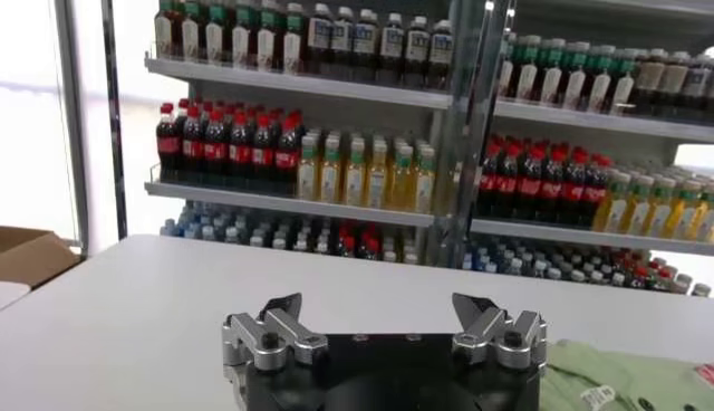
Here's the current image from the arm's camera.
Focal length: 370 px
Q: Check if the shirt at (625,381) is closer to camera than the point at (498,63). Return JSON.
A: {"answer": true}
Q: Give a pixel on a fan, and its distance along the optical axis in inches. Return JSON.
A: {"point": null, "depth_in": null}
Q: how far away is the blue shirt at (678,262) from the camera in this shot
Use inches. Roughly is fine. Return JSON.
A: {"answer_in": null}
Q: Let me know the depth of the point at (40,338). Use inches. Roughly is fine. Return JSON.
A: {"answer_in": 14}
